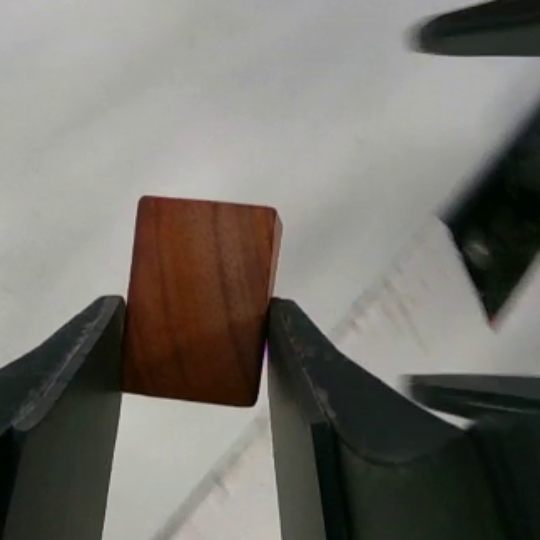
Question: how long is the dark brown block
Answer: It's 4.1 cm long.

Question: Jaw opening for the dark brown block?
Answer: It's about 2.8 cm across.

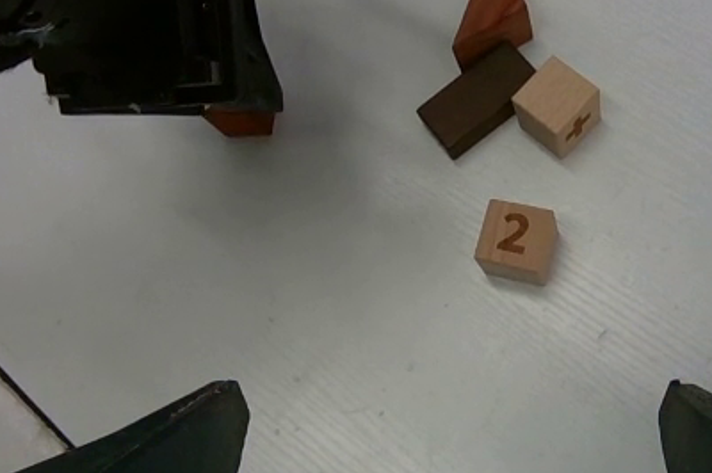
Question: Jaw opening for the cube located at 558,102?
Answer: It's about 3.8 cm across.

